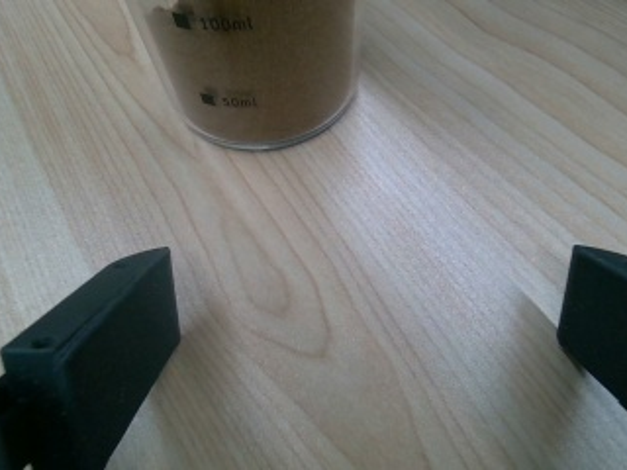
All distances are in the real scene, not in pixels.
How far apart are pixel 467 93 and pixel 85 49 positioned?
13.1 centimetres

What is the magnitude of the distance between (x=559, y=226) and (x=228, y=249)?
0.091 metres

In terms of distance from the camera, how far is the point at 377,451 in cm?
9.0

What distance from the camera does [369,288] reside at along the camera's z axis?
0.107 m

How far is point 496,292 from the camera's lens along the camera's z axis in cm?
10.7

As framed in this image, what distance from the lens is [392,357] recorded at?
0.326ft

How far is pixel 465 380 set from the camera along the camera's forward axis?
3.82 inches

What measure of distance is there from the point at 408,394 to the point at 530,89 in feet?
0.362

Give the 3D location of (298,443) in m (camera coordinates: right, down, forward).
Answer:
(-0.003, 0.044, 0.091)

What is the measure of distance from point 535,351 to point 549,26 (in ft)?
0.414

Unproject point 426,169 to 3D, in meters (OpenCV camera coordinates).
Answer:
(0.033, -0.019, 0.125)

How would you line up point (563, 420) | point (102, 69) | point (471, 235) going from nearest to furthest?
point (563, 420) < point (471, 235) < point (102, 69)

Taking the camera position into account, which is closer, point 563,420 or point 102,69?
point 563,420

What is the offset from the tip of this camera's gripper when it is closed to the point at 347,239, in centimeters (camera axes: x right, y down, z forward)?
(-0.3, -0.5, 0.2)

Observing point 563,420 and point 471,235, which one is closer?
point 563,420

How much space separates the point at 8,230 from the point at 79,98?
0.048 m

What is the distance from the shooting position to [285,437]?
0.091 meters

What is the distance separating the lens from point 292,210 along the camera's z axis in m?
0.118

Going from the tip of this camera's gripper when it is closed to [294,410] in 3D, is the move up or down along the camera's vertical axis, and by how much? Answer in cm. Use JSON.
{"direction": "down", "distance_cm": 3.2}

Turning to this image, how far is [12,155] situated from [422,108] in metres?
0.125

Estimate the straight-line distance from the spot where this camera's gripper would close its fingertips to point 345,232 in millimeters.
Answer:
9

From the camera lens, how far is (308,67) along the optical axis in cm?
10.9

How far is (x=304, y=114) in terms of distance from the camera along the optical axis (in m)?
0.121

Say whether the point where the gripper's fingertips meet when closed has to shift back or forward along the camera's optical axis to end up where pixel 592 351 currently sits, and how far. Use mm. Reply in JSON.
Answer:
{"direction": "back", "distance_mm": 34}

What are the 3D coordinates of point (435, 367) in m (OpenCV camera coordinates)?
(0.029, 0.031, 0.098)

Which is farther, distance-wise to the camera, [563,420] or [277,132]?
[277,132]

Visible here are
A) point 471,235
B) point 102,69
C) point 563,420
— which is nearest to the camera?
point 563,420
